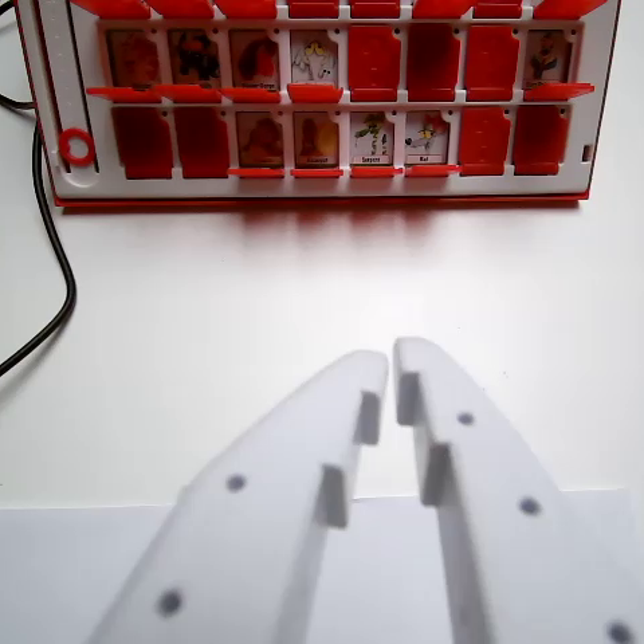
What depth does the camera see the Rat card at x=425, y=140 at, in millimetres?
267 millimeters.
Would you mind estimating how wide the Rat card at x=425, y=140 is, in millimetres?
23 millimeters.
